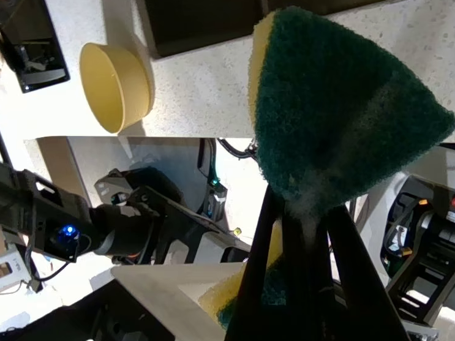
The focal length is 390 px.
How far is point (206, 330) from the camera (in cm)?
31.2
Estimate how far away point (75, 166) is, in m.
3.345
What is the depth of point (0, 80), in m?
1.017
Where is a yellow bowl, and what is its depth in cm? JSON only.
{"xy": [103, 63], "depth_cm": 54.0}
